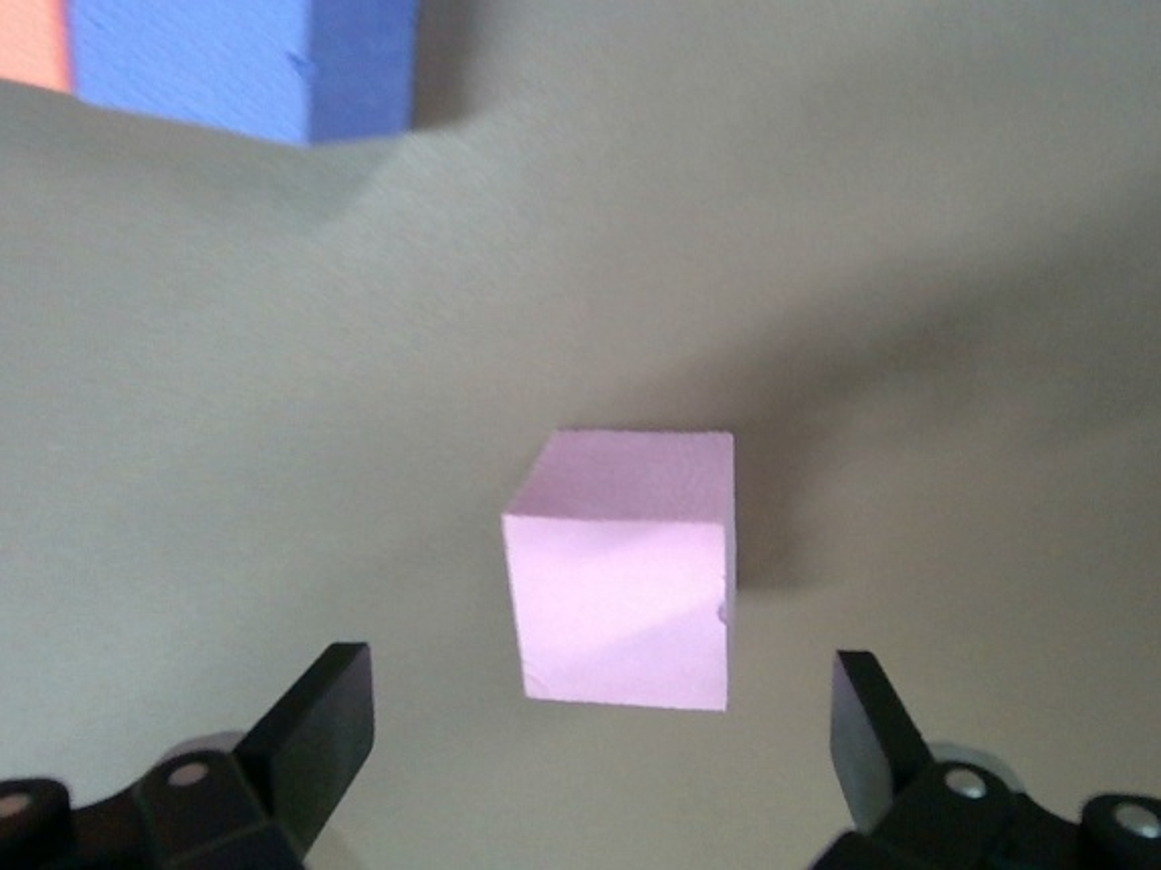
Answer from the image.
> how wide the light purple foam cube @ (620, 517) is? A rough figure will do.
~61 mm.
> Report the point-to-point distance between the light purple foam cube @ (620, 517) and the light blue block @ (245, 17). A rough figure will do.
~148 mm.
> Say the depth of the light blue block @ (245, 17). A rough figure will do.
~174 mm.
